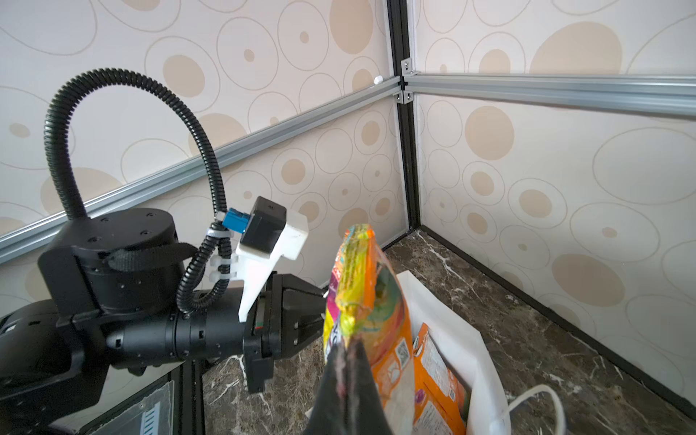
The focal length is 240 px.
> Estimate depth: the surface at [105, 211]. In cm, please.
40.5 centimetres.
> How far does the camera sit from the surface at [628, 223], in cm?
36.5 centimetres.
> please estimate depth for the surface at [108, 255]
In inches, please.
6.0 inches.
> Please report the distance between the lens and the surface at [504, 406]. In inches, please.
9.3 inches.
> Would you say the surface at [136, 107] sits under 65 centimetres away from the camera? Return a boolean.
True
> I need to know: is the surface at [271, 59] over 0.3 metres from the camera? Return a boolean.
True
